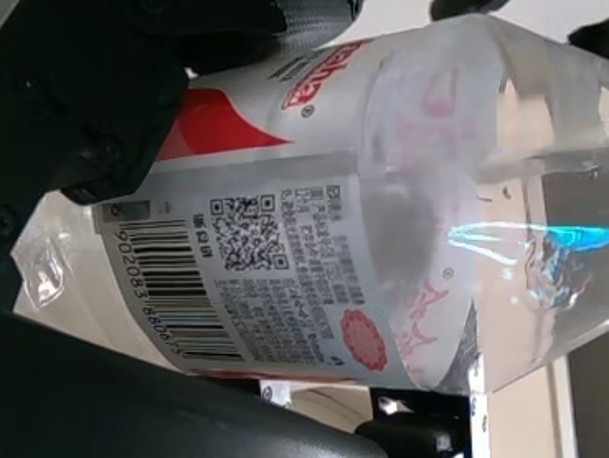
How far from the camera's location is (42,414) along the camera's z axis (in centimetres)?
5.6

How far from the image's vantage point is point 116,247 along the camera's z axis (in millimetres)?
106

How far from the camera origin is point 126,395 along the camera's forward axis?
6.1cm

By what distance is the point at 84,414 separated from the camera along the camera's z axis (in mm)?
58

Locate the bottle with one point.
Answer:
(466, 214)

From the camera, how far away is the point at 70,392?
5.8cm

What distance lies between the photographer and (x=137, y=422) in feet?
0.201
